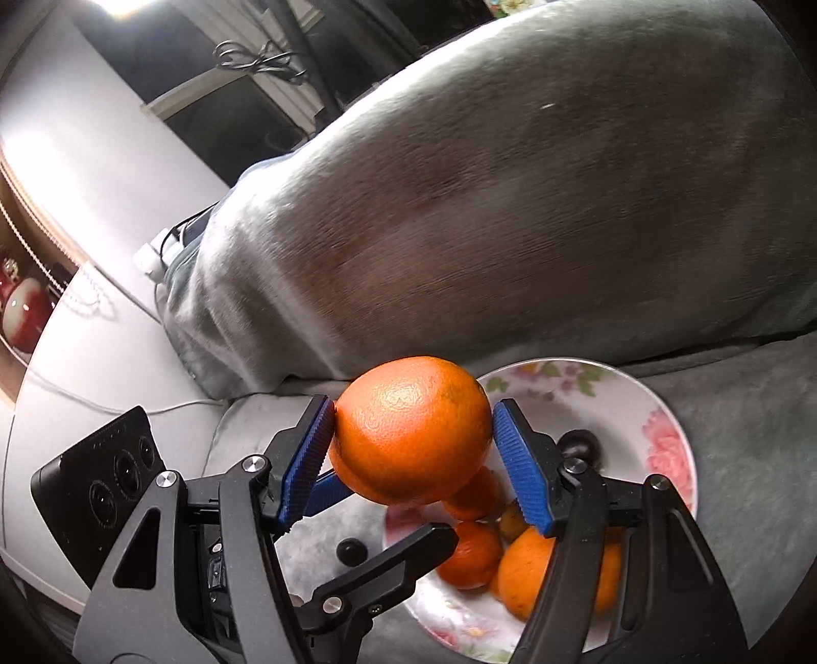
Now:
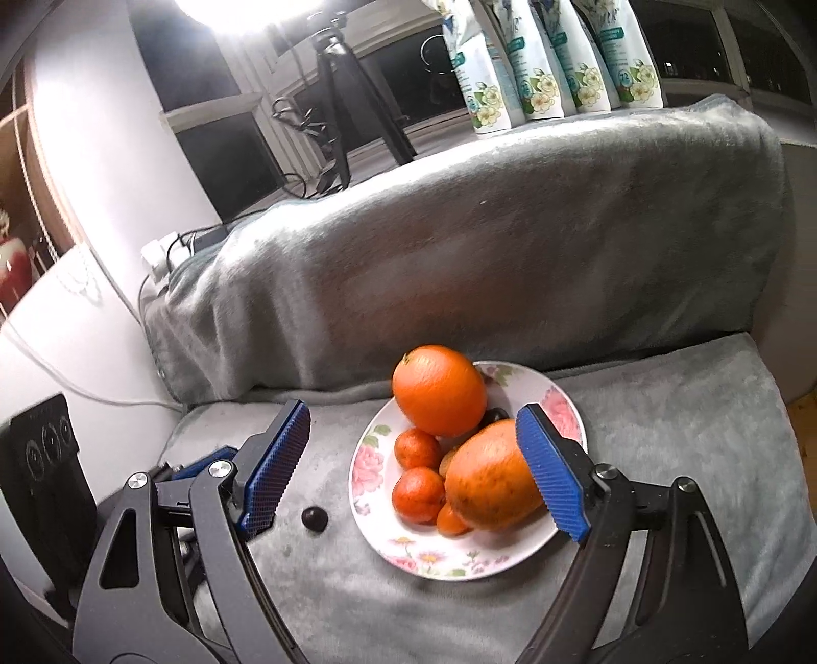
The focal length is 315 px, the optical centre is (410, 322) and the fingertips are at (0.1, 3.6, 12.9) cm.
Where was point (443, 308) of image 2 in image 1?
[496, 292]
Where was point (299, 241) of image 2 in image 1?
[263, 221]
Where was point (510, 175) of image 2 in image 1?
[591, 50]
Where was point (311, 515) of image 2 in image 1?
[348, 550]
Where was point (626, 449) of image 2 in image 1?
[736, 494]
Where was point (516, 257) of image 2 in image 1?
[615, 205]
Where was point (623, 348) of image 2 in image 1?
[744, 333]
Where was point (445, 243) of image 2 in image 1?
[485, 189]
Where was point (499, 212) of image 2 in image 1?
[580, 125]
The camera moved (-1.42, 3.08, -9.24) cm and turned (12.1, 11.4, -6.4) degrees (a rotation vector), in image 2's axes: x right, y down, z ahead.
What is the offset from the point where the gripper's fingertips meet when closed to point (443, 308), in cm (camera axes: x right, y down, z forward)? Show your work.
Same point in image 1: (496, 292)
Lens distortion: small
Without the rotation = (496, 292) rotated by (-12.1, -11.4, 6.4) degrees = (430, 365)
Shift in y = 365 - 308 = 57 px
Pixels from centre = 365 - 322 = 43 px
Depth = (focal length · move down - pixels from centre · move ahead) / shift = (315 · 3.08 - 43 · (-9.24)) / 57 = (970.2 - (-397.32)) / 57 = 1367.52 / 57 = 24.0 cm
Right of the camera = (x - centre x) · depth / focal length = (443 - 410) · 24.0 / 315 = 2.5 cm
Down from the camera = (y - centre y) · depth / focal length = (308 - 322) · 24.0 / 315 = -1.1 cm
From the fingertips = (right, down, depth) - fingertips = (2.5, -1.1, 24.0) - (0.1, 3.6, 12.9) = (2.4, -4.7, 11.1) cm
Would the fingertips close on that exact spot? no
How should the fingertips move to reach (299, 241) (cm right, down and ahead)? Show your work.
Same point in image 1: (263, 221)
Lens distortion: large, but it has little effect on this depth
Without the rotation = (263, 221) rotated by (-12.1, -11.4, 6.4) degrees = (198, 263)
Shift in x = 198 - 299 = -101 px
Pixels from centre = 198 - 410 = -212 px
Depth = (focal length · move right - pixels from centre · move ahead) / shift = (315 · (-1.42) - (-212) · (-9.24)) / (-101) = (-447.3 - 1958.88) / (-101) = -2406.18 / (-101) = 23.8 cm
Right of the camera ≈ -9.0 cm
Down from the camera ≈ -6.6 cm
From the fingertips = (right, down, depth) - fingertips = (-9.0, -6.6, 23.8) - (0.1, 3.6, 12.9) = (-9.1, -10.2, 10.9) cm
Would the fingertips close on that exact spot? no
